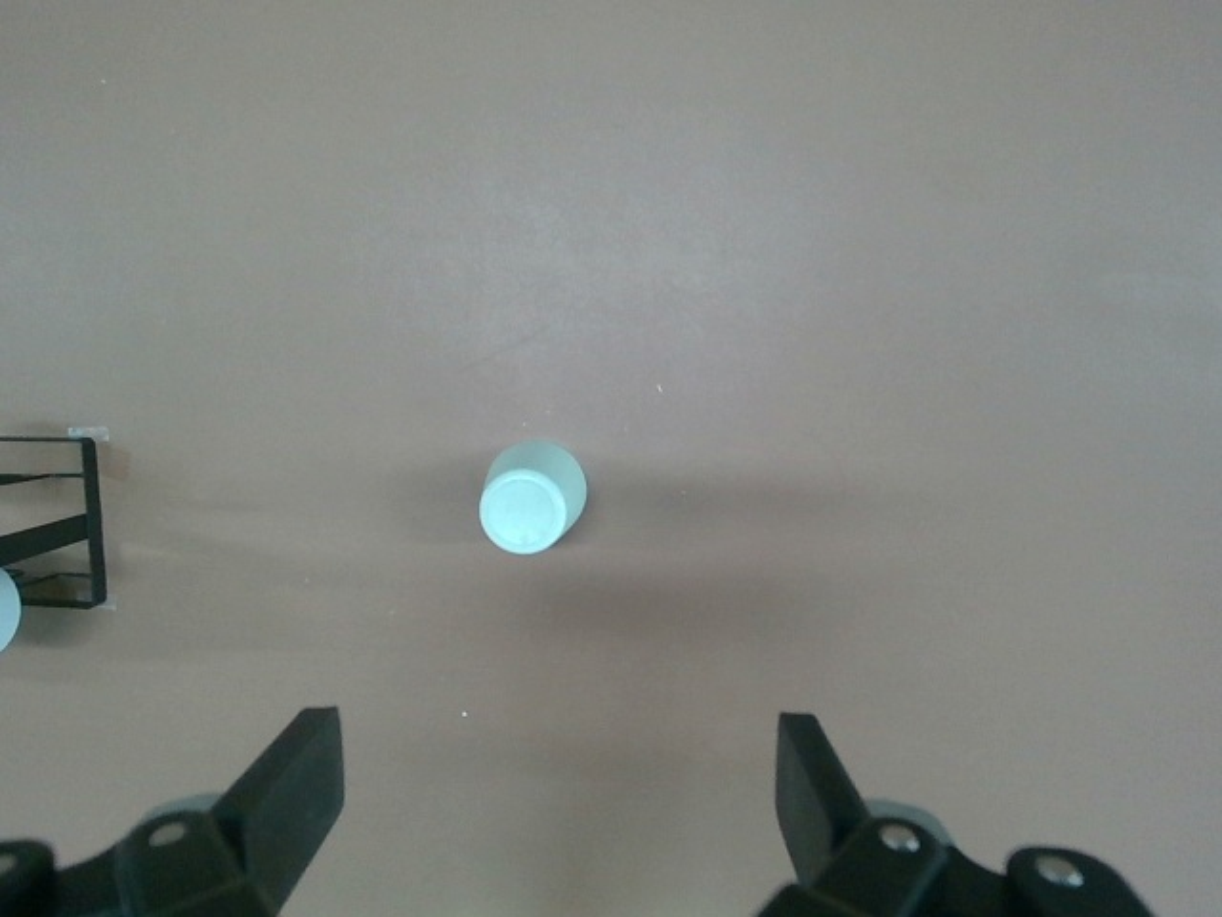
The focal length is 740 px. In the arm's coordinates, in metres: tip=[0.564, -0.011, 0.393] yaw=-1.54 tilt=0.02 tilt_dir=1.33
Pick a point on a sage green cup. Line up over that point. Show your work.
Sage green cup: at (531, 503)
Where the gripper would land: (604, 481)
Gap right in the image ~ -0.045 m
Gap up in the image ~ -0.002 m
Image right, in the arm's axes = (cos(yaw), sin(yaw)) = (cos(-1.54), sin(-1.54)) = (0.031, -1.000)
Image up, in the arm's axes = (-sin(yaw), cos(yaw)) = (1.000, 0.031)
Move = gap right * image right + gap up * image up = -0.045 * (0.031, -1.000) + (-0.002) * (1.000, 0.031) = (-0.003, 0.045) m
Goal = tip + move = (0.564, -0.011) + (-0.003, 0.045) = (0.561, 0.034) m
Distance to move = sqrt((-0.003)**2 + 0.045**2) = 0.045 m
Lined up to begin with (within 0.02 m)? 0.045 >= 0.02, so no
